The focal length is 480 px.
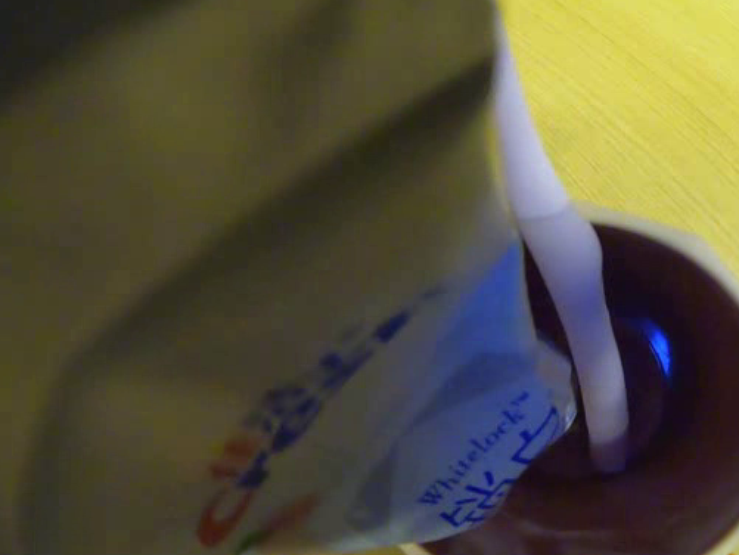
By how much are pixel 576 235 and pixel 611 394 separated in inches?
1.65

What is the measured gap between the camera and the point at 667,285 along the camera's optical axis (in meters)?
0.077

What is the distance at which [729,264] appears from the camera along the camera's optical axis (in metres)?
0.165

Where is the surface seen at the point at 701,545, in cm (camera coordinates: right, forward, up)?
(5.1, 5.4, -5.5)

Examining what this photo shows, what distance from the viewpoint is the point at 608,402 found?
0.088 meters

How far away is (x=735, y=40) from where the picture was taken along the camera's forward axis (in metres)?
0.189

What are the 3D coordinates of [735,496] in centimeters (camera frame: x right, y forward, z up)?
(5.7, 5.4, -4.4)

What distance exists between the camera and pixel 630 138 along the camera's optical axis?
199 millimetres

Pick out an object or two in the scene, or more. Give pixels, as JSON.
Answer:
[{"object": "toothpaste", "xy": [223, 312]}, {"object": "toothbrush", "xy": [534, 164]}, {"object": "cup", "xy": [667, 415]}]

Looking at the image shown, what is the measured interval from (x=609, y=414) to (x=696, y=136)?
18.7cm

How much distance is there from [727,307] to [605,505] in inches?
2.34

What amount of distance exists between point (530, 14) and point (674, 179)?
158 mm

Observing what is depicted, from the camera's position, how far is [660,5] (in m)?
0.215

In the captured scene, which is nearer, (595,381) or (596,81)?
(595,381)

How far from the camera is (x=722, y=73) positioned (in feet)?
0.616

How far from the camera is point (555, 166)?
211 mm

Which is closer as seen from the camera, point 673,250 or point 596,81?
point 673,250
